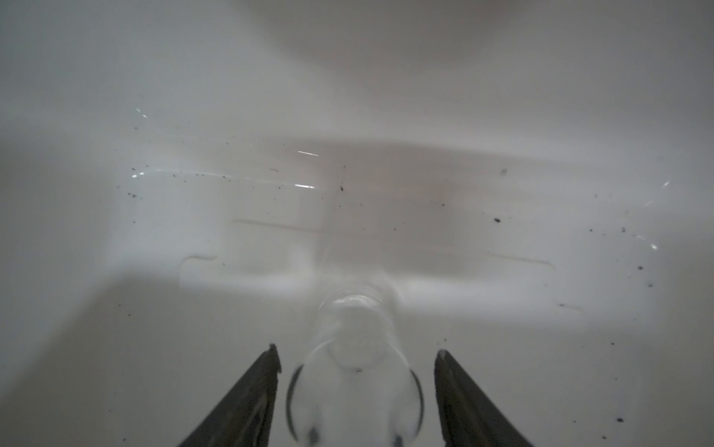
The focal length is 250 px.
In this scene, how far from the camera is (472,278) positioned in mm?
127

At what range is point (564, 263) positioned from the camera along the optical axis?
12.5 cm

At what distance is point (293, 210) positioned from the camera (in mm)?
125

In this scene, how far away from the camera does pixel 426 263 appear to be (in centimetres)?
12.7

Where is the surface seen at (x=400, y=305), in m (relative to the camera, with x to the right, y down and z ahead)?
(0.023, 0.040, 0.129)

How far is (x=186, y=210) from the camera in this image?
0.407ft

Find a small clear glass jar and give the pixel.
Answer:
[355,371]

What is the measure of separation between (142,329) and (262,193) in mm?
94

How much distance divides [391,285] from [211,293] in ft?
0.30

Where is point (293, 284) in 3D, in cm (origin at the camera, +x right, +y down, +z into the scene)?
(-3.2, 2.9, 12.9)

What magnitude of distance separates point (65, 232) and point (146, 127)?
66mm

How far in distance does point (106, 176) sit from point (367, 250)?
132 mm

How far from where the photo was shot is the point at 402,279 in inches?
5.04

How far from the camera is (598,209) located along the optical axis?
12.0cm

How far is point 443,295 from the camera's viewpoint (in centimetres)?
12.8
